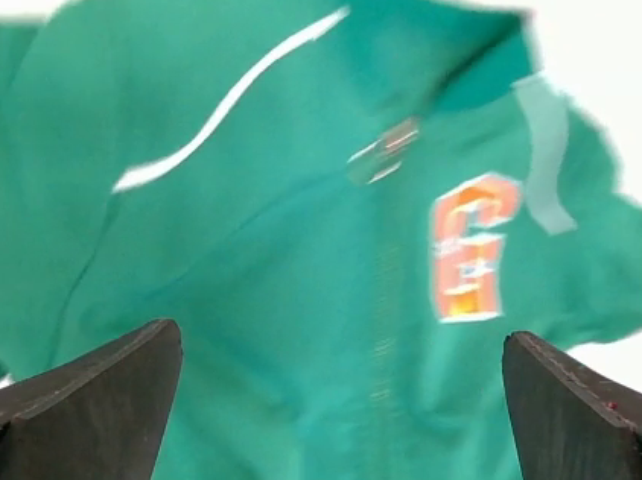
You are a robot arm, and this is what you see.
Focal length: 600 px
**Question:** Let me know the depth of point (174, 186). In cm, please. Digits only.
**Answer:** 30.1

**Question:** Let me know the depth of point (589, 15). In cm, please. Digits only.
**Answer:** 50.2

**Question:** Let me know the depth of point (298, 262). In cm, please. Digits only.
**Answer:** 34.2

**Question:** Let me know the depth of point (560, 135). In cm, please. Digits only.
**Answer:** 41.7

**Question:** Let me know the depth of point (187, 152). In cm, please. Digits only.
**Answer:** 30.2

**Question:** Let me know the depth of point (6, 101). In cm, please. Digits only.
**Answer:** 26.2

